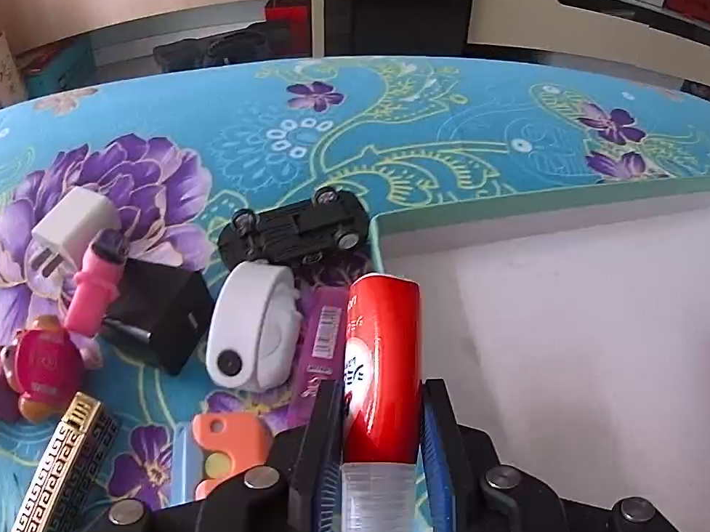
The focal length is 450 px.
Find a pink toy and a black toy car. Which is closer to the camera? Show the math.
Pink toy: at (103, 263), depth: about 15.8 cm
Black toy car: at (329, 224), depth: about 21.2 cm
Depths: 15.8 < 21.2
Closer to the camera: pink toy
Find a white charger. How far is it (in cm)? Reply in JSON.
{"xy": [67, 230], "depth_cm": 20.4}
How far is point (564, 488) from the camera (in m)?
0.153
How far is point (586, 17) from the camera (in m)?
1.118
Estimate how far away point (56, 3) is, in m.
0.980
